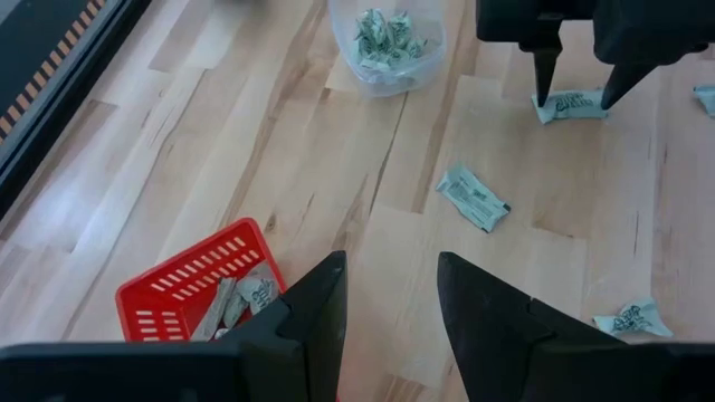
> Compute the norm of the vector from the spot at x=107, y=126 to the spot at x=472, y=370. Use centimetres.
44.9
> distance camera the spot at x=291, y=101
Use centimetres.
37.4
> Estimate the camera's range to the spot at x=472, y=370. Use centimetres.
8.1
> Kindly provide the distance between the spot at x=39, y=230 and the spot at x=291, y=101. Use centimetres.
27.8
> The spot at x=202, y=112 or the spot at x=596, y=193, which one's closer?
spot at x=596, y=193
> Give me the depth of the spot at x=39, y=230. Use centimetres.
35.2
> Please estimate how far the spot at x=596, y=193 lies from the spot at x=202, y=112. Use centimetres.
38.4
